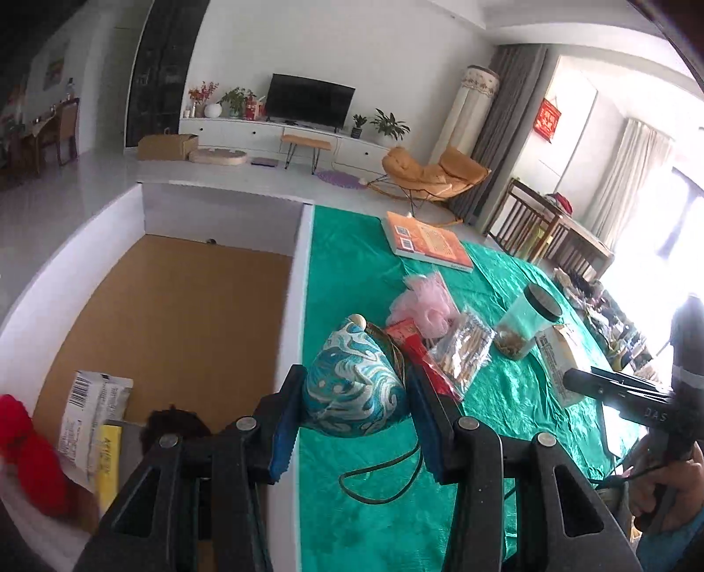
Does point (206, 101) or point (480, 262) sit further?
point (206, 101)

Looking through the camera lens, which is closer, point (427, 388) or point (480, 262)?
point (427, 388)

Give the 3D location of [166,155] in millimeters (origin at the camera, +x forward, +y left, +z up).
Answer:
(1906, 1864, 1468)

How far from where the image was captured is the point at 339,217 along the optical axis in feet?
2.01

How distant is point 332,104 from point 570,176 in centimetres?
277.6

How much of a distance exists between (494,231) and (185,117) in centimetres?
350.5

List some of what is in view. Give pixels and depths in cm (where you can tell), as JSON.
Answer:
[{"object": "teal brocade pouch", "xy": [354, 391], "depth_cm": 9.5}, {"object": "white packet", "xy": [94, 409]}, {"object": "white box", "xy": [290, 317]}]

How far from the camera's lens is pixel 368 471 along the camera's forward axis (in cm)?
23.0

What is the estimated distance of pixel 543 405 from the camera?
0.36 m

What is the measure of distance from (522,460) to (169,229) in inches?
20.21

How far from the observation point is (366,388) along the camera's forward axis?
9.6cm

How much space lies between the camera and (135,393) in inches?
7.75

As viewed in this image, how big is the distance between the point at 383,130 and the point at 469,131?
931 millimetres

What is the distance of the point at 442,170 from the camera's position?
225.1 cm

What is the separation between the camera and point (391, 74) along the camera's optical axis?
6.854ft

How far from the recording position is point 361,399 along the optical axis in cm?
9.5

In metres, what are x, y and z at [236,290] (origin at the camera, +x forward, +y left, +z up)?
(0.348, 0.163, 0.019)

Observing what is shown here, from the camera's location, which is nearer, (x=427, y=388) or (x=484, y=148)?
(x=427, y=388)
